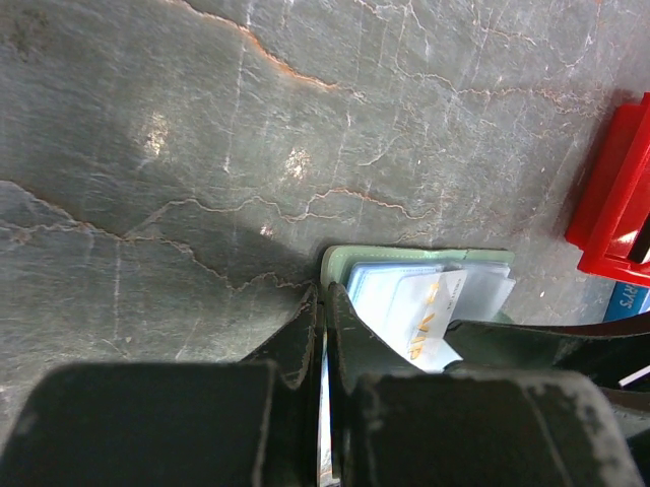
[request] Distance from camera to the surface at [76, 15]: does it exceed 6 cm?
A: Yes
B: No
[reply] A
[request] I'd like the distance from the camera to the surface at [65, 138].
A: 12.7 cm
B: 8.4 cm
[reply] B
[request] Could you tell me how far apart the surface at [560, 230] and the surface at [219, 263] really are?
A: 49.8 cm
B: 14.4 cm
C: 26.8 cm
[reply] C
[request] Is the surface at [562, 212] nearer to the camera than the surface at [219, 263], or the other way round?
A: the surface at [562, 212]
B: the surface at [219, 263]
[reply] B
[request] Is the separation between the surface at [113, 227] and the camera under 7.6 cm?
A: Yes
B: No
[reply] B
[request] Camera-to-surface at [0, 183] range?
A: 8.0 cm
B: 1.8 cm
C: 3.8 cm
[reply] A
